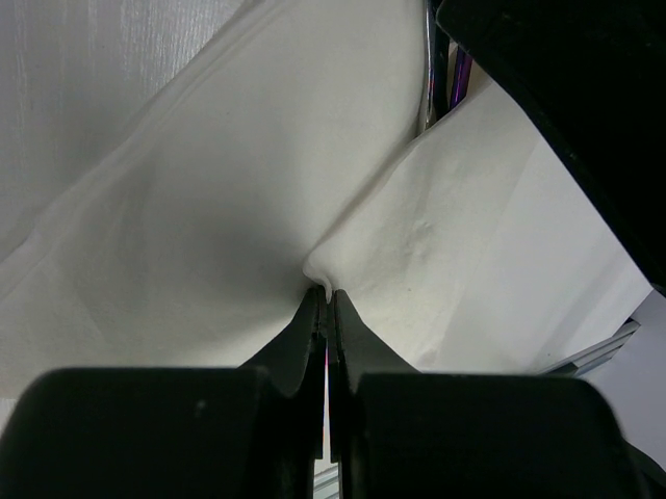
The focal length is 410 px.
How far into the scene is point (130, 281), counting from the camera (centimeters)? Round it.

10

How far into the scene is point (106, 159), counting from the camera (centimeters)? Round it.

9

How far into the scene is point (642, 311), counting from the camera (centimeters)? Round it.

62

